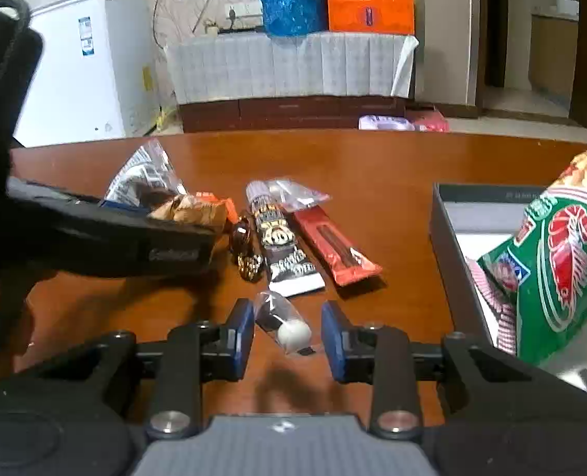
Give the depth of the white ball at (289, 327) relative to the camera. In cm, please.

about 12.8 cm

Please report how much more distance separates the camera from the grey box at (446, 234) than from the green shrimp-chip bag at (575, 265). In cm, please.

about 8.6 cm

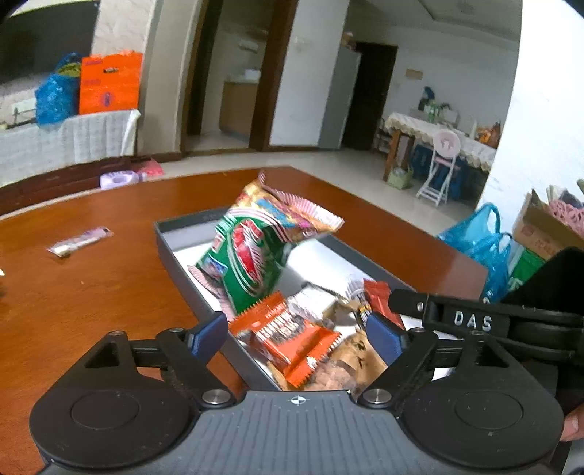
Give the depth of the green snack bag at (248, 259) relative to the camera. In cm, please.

about 20.9 cm

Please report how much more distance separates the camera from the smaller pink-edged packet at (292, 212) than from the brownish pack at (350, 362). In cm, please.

about 4.4 cm

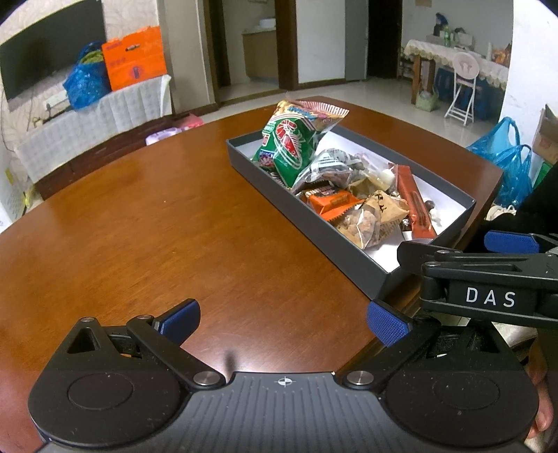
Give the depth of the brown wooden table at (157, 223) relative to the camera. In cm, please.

about 28.6 cm

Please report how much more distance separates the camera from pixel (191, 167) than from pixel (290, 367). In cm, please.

about 21.2 cm

